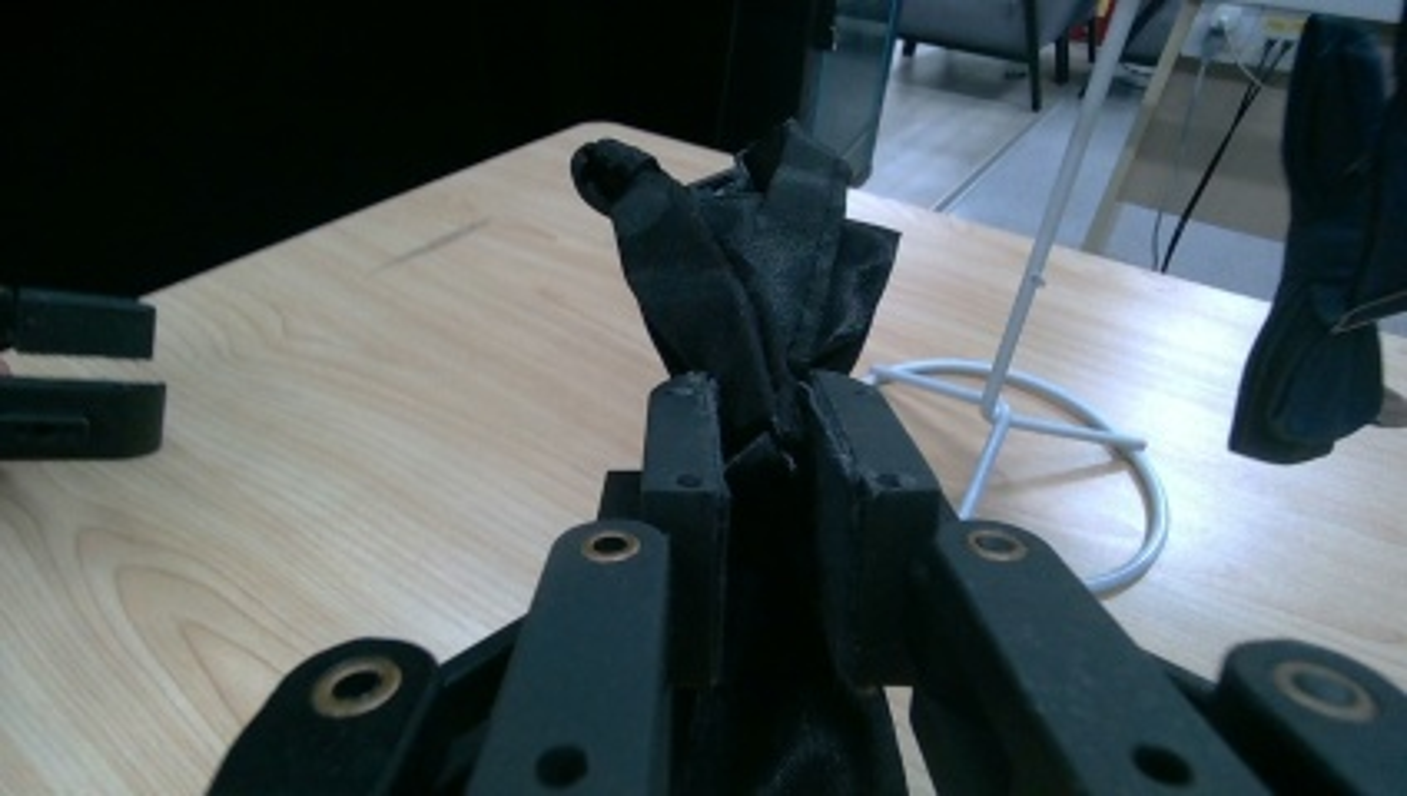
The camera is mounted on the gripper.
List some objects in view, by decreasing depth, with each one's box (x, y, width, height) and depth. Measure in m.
white wire stand: [869, 3, 299, 591], 0.349 m
dark blue fabric item: [1228, 17, 159, 447], 0.188 m

